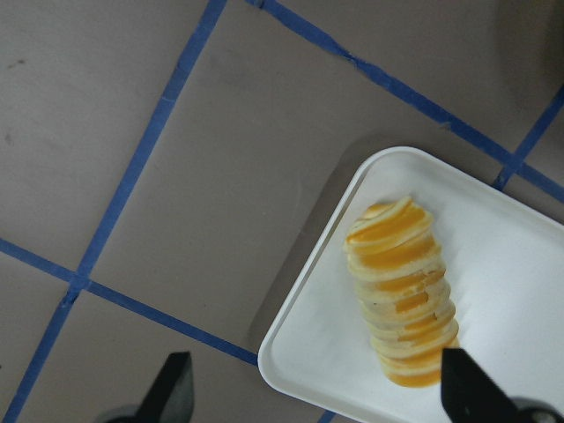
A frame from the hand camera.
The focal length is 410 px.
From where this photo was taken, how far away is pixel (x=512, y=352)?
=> 35.2 centimetres
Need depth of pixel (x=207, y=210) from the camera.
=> 30.2 centimetres
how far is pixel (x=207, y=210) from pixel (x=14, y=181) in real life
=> 13.7 centimetres
